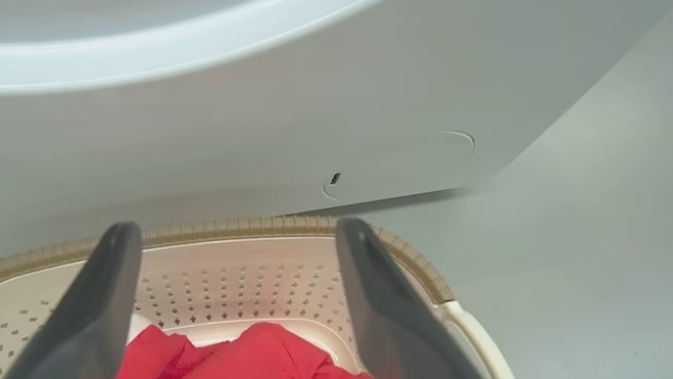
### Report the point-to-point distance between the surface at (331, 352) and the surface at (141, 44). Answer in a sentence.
I get 23.7 centimeters.

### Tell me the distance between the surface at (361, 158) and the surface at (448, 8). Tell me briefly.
Approximately 12.9 centimeters.

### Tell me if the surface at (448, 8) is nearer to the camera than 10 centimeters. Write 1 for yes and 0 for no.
0

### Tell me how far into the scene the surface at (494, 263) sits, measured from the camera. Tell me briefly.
Approximately 42.4 centimeters.

